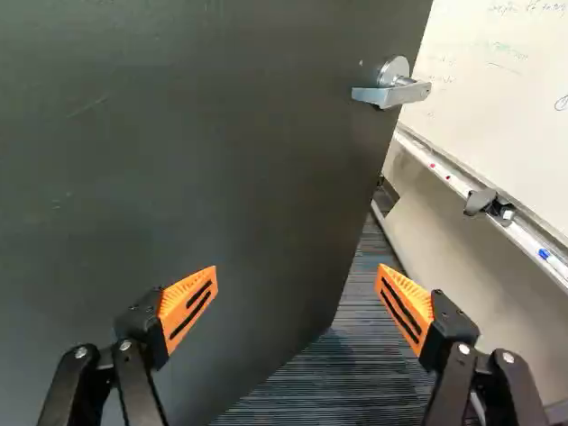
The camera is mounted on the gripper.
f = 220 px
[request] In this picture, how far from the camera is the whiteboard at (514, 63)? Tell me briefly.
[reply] Maybe 626 millimeters.
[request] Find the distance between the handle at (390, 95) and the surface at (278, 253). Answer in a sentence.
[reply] It's about 348 millimeters.
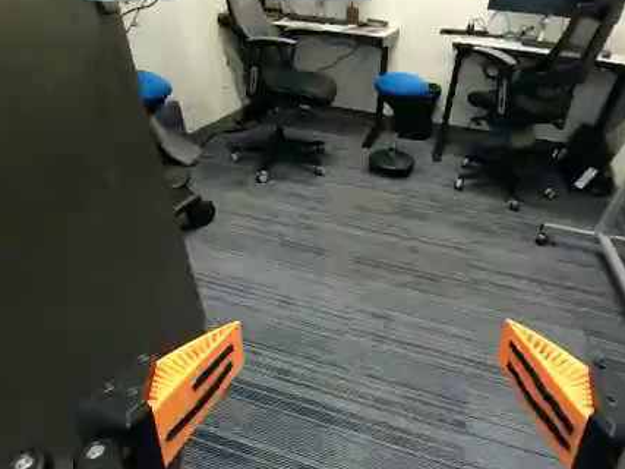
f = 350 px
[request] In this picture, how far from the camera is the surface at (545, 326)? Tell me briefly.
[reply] Maybe 1254 millimeters.
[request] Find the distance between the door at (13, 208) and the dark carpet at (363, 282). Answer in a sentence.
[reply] It's about 1195 millimeters.
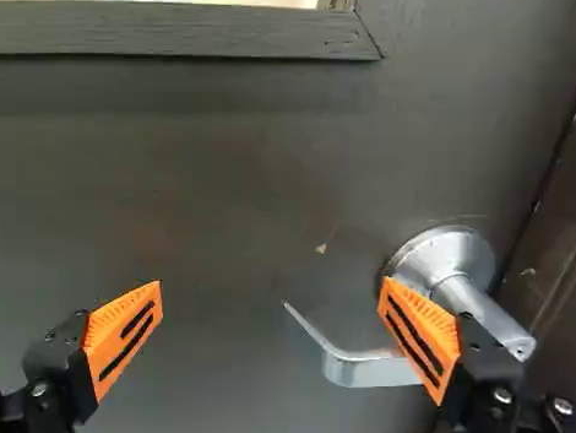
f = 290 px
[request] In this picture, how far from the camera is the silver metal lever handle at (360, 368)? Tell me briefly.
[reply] Maybe 224 millimeters.
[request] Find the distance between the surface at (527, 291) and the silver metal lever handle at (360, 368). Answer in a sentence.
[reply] It's about 138 millimeters.
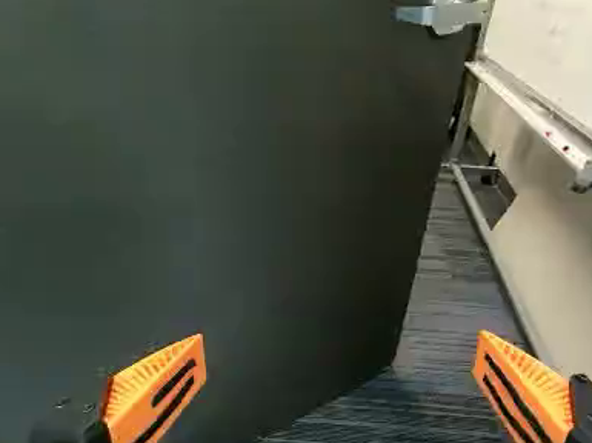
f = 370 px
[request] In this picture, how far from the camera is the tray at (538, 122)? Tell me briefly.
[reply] Maybe 1147 millimeters.
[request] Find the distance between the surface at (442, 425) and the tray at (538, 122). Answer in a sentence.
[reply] It's about 1000 millimeters.
